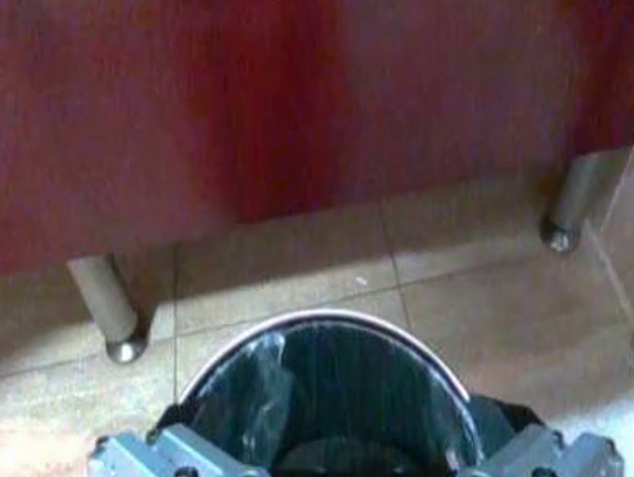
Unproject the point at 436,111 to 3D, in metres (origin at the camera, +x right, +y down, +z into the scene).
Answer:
(0.110, -0.088, 0.494)

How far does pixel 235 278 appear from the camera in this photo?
0.744m

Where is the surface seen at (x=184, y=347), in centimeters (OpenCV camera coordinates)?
(-17.3, 10.7, 69.4)

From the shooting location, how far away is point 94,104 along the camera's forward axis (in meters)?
0.415

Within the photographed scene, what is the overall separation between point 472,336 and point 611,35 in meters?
0.320

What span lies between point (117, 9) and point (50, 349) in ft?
1.483

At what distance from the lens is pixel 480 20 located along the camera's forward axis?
44.2 centimetres

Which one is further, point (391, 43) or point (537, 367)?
point (537, 367)

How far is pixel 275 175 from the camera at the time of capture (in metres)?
0.505

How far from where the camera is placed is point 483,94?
0.494 meters

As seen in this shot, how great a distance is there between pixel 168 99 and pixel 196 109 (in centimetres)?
2.3

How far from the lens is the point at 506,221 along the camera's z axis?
776 millimetres

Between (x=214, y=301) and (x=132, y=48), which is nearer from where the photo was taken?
(x=132, y=48)

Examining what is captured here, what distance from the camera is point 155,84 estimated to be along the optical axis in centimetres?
41.7

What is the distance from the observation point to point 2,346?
27.73 inches

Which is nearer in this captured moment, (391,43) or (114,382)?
(391,43)

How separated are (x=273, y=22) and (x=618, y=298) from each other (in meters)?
0.562
